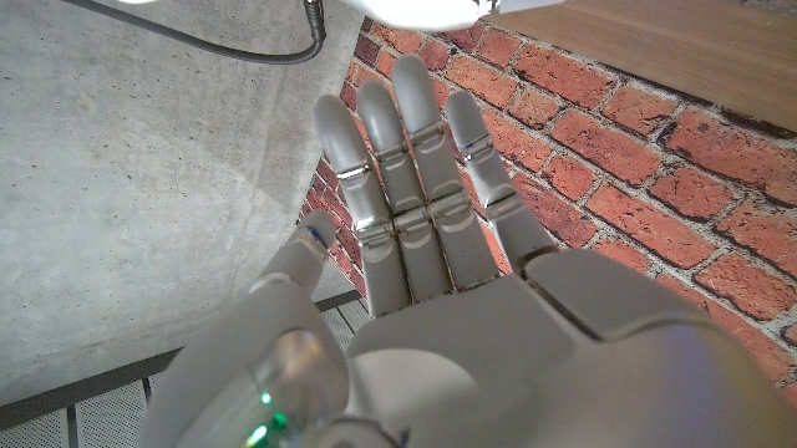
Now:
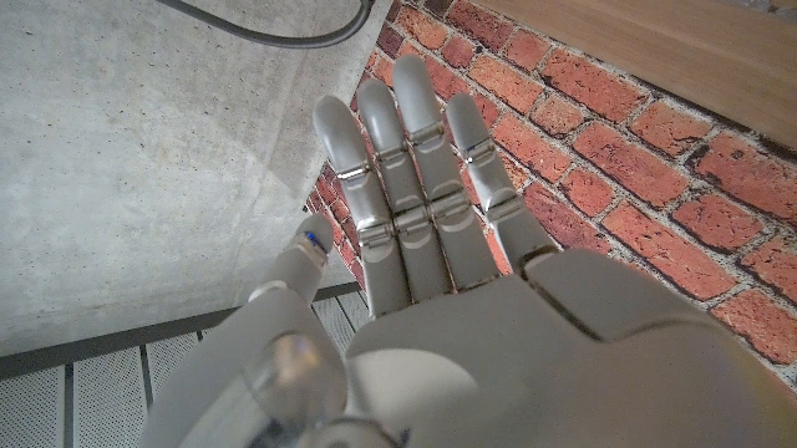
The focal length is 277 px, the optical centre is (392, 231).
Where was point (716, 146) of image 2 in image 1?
[683, 122]
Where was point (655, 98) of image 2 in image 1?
[623, 82]
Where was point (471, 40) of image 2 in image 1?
[445, 43]
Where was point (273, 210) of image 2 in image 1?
[266, 228]
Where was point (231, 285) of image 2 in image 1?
[229, 307]
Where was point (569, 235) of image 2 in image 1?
[556, 221]
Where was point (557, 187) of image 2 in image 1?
[540, 175]
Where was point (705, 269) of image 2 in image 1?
[686, 239]
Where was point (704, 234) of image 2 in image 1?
[681, 206]
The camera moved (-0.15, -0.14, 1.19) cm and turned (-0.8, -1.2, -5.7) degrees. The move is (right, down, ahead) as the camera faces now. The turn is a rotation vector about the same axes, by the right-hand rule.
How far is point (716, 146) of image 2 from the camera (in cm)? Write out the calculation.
Match in image 1: (683, 122)
Lens distortion: small, but non-square pixels can throw off triangulation
Estimated depth ~ 42.2 cm
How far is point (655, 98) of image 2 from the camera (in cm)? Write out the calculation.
Match in image 1: (623, 82)
Lens distortion: small, but non-square pixels can throw off triangulation
Estimated depth ~ 46.6 cm
